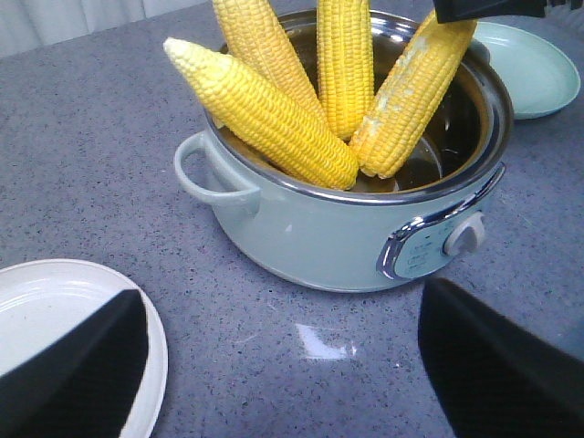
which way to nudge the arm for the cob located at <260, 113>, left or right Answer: left
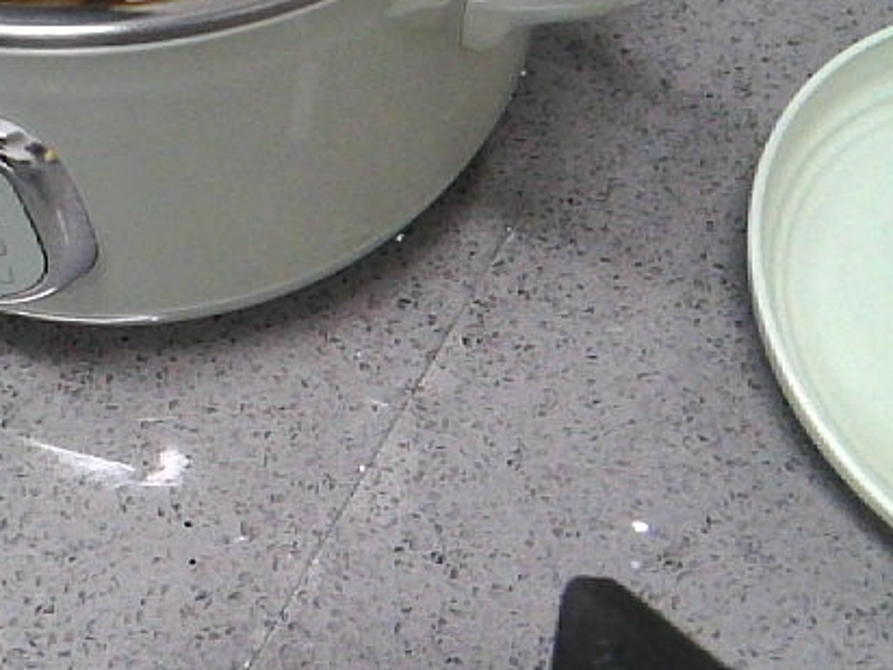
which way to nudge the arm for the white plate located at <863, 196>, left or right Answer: right
